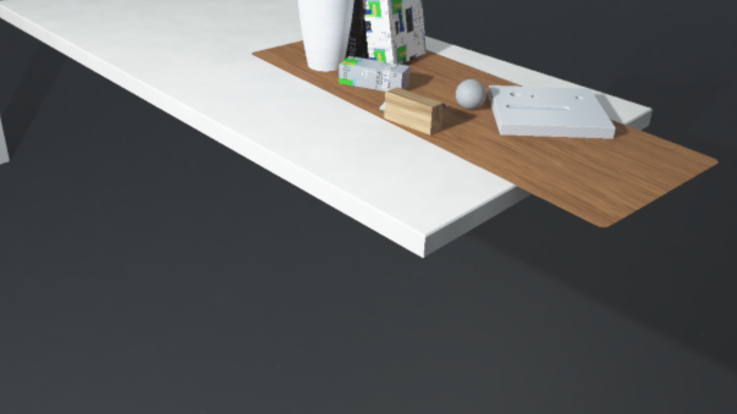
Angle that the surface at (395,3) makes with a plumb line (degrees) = 10°
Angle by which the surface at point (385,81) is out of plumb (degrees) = 0°
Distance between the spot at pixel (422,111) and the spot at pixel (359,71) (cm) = 17.5 centimeters
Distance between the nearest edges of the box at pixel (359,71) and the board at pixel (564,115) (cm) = 12.0 centimeters
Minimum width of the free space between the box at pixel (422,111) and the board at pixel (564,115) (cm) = 7.8 centimeters
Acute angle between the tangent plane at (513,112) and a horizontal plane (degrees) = 3°
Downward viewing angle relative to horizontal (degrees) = 31°
